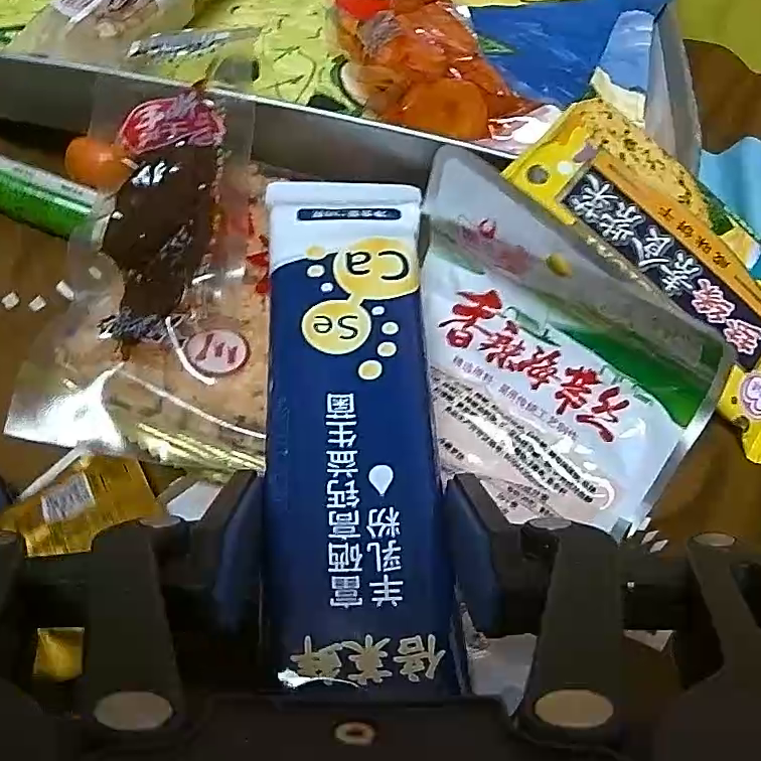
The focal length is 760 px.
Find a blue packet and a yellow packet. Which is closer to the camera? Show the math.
Blue packet: pixel (359, 606), depth ≈ 12.3 cm
Yellow packet: pixel (595, 170), depth ≈ 20.2 cm
Depths: 12.3 < 20.2
Closer: blue packet
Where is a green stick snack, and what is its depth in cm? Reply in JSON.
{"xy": [35, 197], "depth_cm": 23.7}
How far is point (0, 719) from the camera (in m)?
0.050
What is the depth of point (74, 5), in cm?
25.9
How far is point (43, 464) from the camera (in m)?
0.183
